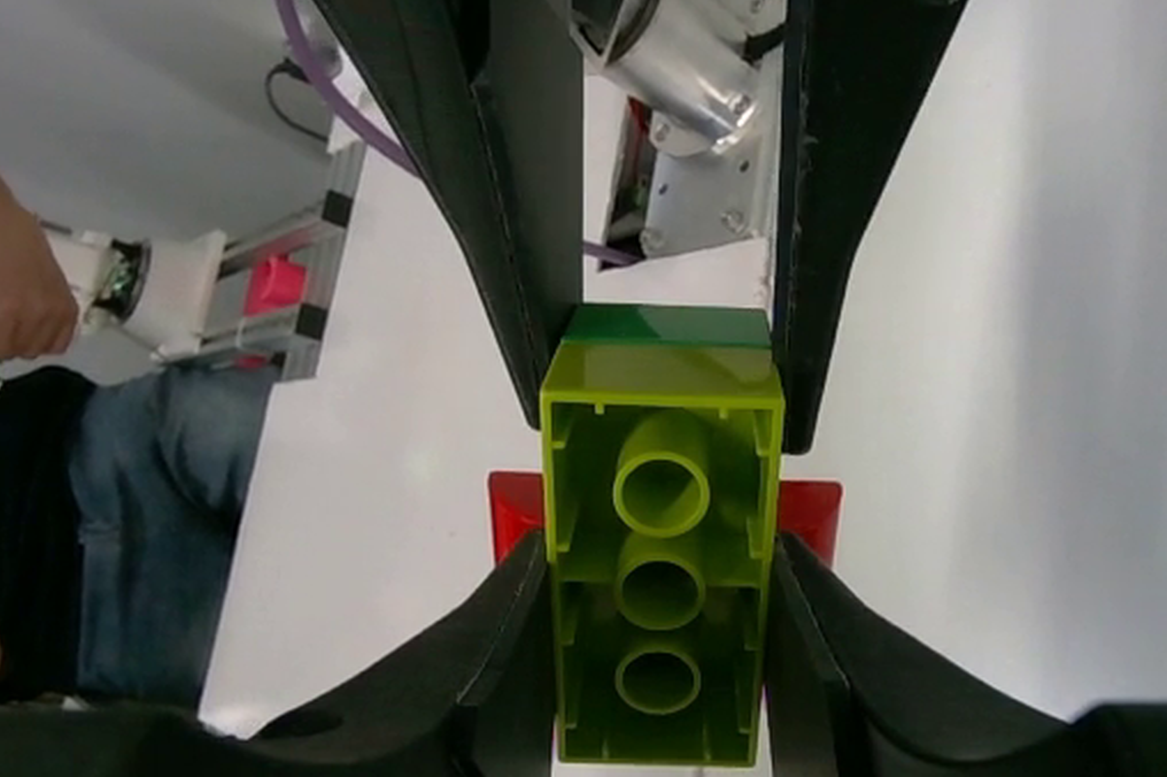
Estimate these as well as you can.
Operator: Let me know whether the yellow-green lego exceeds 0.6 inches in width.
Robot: Yes
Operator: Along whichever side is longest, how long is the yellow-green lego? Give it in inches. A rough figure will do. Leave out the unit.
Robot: 3
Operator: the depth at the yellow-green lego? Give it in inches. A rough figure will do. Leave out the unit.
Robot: 5
